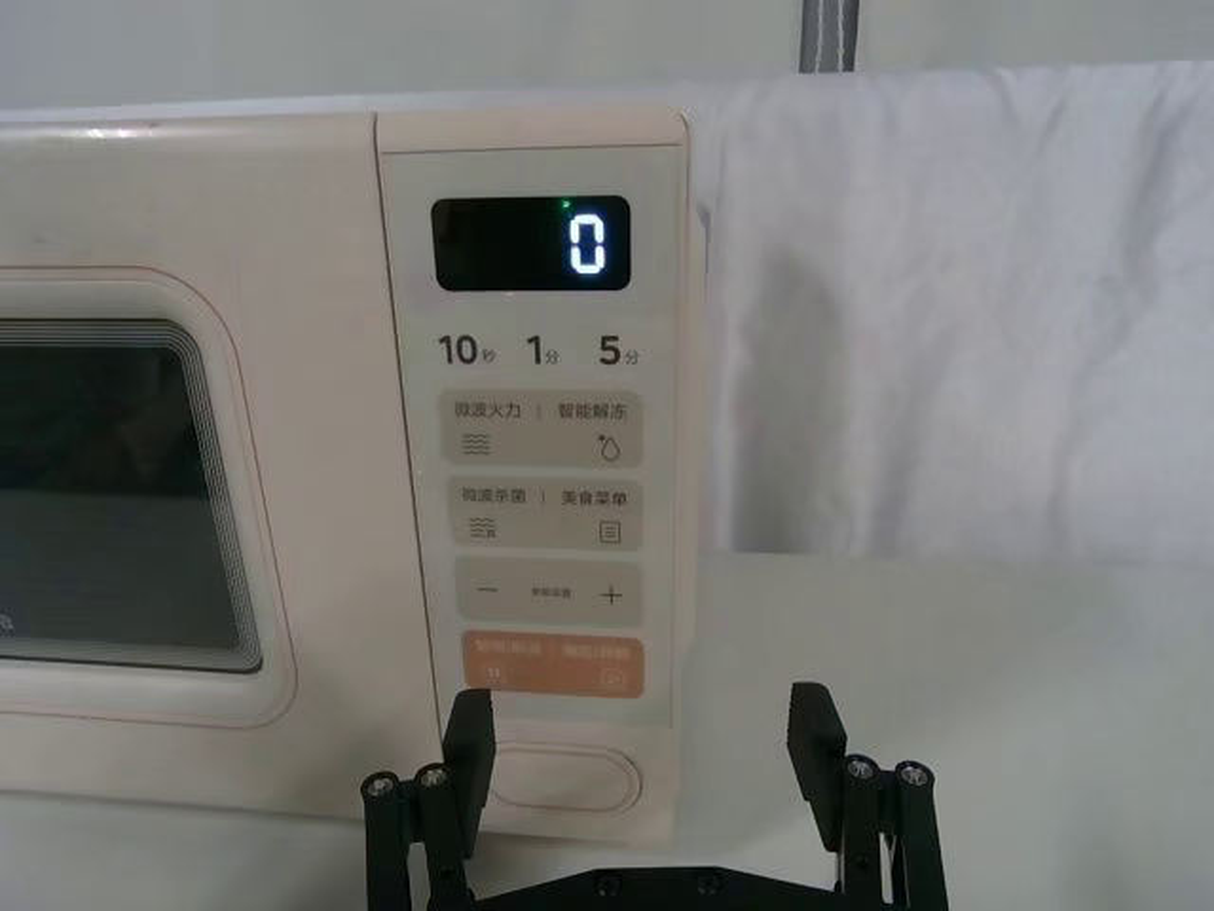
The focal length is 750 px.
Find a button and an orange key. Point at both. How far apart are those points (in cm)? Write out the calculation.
Button: pixel (568, 779), depth ≈ 25.7 cm
Orange key: pixel (556, 665), depth ≈ 24.1 cm
Gap across the image ≈ 4.4 cm
Depth gap = 25.7 − 24.1 = 1.6 cm
Straight-line distance = √(gap across the image² + depth gap²) = √(4.4² + 1.6²) = 4.7 cm
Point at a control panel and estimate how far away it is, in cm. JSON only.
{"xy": [547, 437], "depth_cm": 21.5}
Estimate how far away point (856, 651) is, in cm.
39.9
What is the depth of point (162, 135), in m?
0.20
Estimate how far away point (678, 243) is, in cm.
19.4
